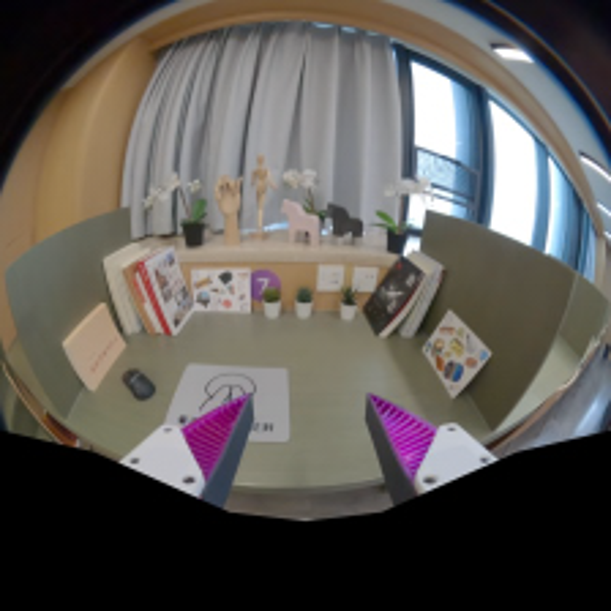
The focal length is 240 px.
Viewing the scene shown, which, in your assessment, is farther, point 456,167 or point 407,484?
point 456,167

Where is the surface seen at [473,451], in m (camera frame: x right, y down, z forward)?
(0.070, 0.062, 0.065)

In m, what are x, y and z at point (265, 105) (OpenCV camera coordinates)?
(-0.178, -0.887, 0.762)

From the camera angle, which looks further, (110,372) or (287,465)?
(110,372)

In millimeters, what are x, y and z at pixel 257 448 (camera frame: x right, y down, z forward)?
(-88, 262, 372)

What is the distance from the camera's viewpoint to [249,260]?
0.743 m

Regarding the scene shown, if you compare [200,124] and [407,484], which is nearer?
[407,484]

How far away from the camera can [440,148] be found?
1042 millimetres

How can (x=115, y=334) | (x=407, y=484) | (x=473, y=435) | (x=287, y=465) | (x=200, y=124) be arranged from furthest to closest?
(x=200, y=124), (x=115, y=334), (x=473, y=435), (x=287, y=465), (x=407, y=484)

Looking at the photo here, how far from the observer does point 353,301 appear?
77.5cm

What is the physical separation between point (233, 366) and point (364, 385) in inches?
12.63

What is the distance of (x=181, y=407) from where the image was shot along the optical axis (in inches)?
16.75

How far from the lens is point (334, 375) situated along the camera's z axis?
22.00 inches

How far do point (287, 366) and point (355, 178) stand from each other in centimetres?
87.9

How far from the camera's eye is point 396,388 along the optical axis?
0.518 meters

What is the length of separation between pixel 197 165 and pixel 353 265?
0.868 metres

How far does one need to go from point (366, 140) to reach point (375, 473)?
3.867ft

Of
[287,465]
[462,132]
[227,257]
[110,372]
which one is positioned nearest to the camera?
[287,465]

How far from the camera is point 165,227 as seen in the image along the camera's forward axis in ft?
2.797

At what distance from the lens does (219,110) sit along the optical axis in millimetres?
732

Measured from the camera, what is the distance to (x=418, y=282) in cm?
62.5

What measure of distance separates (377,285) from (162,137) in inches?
44.53

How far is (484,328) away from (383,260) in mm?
417
